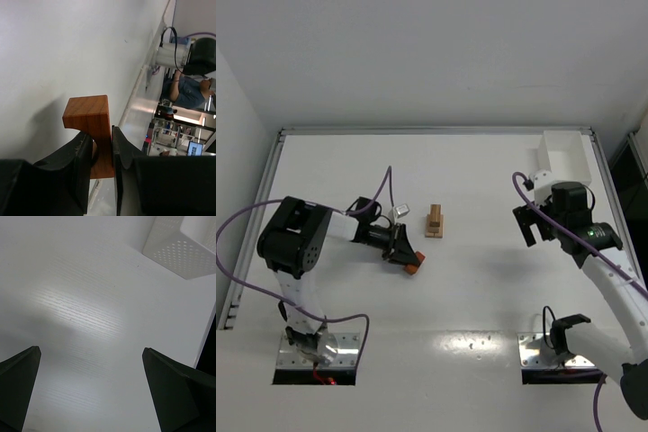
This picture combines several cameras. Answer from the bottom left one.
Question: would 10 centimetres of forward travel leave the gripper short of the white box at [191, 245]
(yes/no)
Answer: yes

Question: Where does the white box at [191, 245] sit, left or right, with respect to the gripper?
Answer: right

